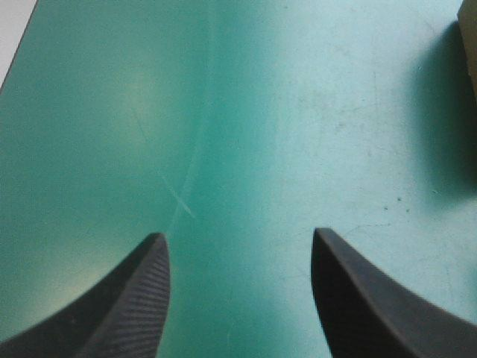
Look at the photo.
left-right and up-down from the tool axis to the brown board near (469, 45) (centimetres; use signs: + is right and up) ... (21, 5)
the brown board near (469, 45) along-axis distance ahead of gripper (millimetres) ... 245
